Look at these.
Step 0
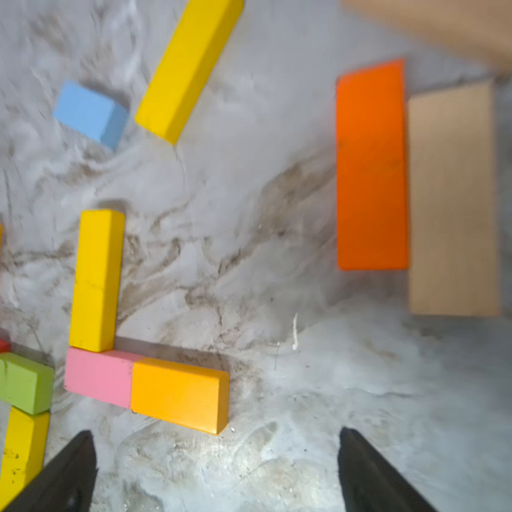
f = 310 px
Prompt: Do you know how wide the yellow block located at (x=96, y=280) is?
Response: To grasp the yellow block located at (x=96, y=280), the gripper must open about 3.2 cm.

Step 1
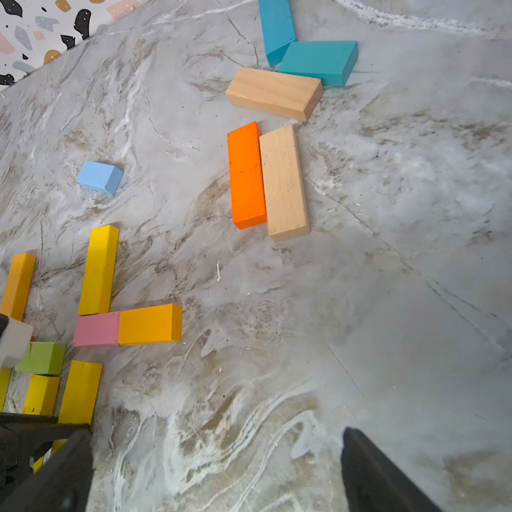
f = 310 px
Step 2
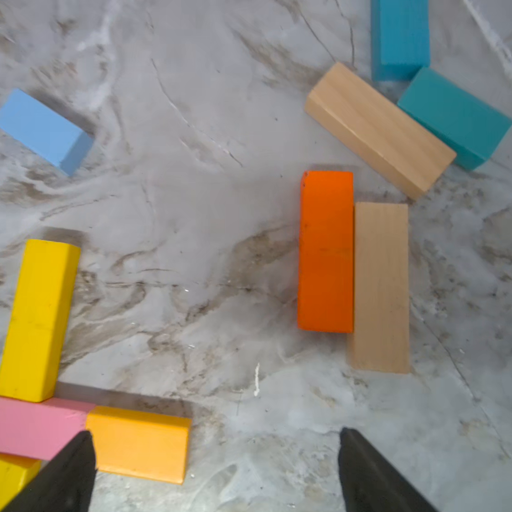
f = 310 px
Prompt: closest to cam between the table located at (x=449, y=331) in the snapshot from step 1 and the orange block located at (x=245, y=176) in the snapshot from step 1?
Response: Of the table located at (x=449, y=331) in the snapshot from step 1 and the orange block located at (x=245, y=176) in the snapshot from step 1, the one in front from the camera's view is the table.

